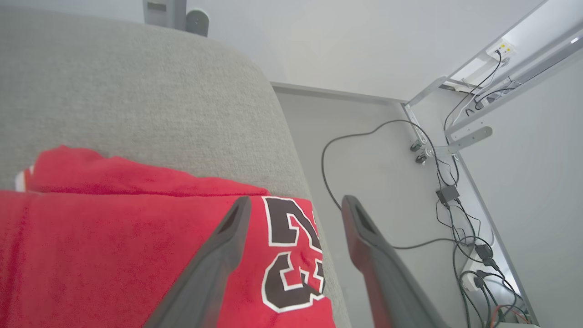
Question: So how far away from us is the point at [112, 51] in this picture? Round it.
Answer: 24 cm or so.

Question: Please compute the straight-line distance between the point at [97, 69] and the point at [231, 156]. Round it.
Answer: Approximately 16 cm.

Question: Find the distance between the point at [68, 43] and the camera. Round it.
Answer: I'd estimate 23 cm.

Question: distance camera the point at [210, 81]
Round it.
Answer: Roughly 29 cm from the viewpoint.

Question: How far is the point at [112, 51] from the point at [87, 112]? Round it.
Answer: approx 9 cm

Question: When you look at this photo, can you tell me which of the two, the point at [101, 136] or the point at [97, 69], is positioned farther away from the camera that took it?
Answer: That's the point at [97, 69].

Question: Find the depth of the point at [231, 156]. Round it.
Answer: I'd estimate 25 cm.

